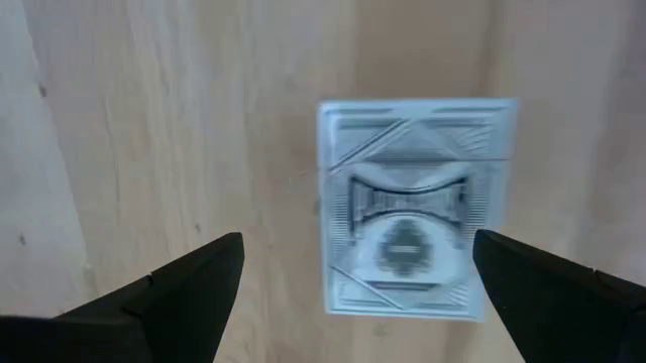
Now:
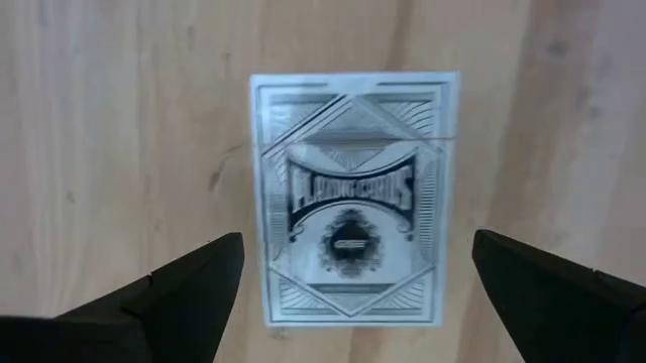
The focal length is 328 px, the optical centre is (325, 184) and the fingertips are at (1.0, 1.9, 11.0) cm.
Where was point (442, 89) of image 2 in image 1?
[499, 114]
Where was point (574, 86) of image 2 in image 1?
out of view
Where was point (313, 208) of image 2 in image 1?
[371, 218]
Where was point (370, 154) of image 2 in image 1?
[426, 173]
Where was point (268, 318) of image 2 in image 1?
[328, 307]
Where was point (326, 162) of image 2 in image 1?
[385, 179]
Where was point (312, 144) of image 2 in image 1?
[373, 164]
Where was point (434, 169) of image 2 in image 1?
[485, 186]
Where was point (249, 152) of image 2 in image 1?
[316, 170]
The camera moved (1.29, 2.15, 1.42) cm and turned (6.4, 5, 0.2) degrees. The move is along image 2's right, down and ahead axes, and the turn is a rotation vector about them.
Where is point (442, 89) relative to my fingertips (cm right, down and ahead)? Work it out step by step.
Same point in image 1: (499, 114)
Lens distortion: small
Corrected for the turn = (499, 114) rotated by (-6.4, -5, -0.2) degrees = (461, 153)
Disparity in y = 153 - 89 = 64 px
Pixels from centre = 153 - 184 = -31 px
Depth = (focal length · move down - pixels from centre · move ahead) / disparity = (328 · 2.15 - (-31) · 1.42) / 64 = (705.2 - (-44.02)) / 64 = 749.22 / 64 = 11.7 cm
Right of the camera = (x - centre x) · depth / focal length = (442 - 325) · 11.7 / 328 = 4.2 cm
Down from the camera = (y - centre y) · depth / focal length = (89 - 184) · 11.7 / 328 = -3.4 cm
From the fingertips = (right, down, depth) - fingertips = (4.2, -3.4, 11.7) - (1.0, 1.9, 11.0) = (3.2, -5.3, 0.7) cm
Is that point where the fingertips would close? no
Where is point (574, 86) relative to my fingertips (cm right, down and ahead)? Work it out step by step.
Same point in image 1: out of view, so can't triangulate
Depth ≈ 11.5 cm
Right of the camera ≈ 8.9 cm
Down from the camera ≈ -3.5 cm
From the fingertips = (right, down, depth) - fingertips = (8.9, -3.5, 11.5) - (1.0, 1.9, 11.0) = (7.9, -5.4, 0.5) cm
Is that point where the fingertips would close? no
